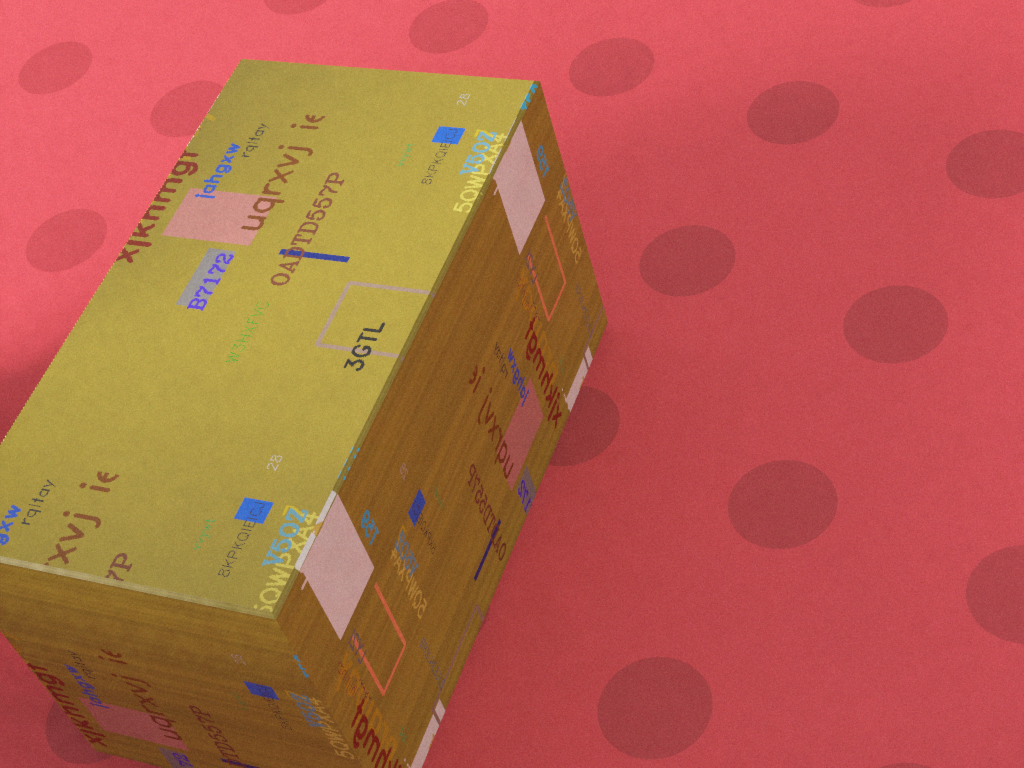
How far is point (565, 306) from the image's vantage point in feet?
1.297

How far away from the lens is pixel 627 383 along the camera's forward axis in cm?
40.9

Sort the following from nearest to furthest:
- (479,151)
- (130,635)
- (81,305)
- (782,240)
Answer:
(130,635)
(479,151)
(782,240)
(81,305)

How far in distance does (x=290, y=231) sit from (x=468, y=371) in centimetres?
4.3

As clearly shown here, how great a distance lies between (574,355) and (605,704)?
0.266 ft

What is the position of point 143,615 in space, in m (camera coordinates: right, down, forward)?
(-0.062, 0.039, 0.315)

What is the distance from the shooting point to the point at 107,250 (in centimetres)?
47.6

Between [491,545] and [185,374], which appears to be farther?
[491,545]

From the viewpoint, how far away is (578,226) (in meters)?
0.396

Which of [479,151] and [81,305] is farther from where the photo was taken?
[81,305]

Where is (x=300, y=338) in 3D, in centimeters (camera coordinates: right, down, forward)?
(-3.8, -0.8, 33.6)

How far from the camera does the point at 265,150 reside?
1.219 ft

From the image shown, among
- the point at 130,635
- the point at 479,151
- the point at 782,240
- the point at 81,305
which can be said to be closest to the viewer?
the point at 130,635

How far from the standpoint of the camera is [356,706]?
32.9cm

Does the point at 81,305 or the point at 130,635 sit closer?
the point at 130,635

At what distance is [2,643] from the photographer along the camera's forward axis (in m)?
0.402

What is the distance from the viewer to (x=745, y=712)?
35.1 cm

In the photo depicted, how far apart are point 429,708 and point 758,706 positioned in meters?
0.062

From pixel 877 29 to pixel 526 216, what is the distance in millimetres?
139

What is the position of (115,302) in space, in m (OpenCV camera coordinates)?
(-0.074, -0.015, 0.353)

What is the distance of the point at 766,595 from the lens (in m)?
0.366

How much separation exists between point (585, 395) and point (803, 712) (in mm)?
92

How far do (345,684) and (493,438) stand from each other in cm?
6.6
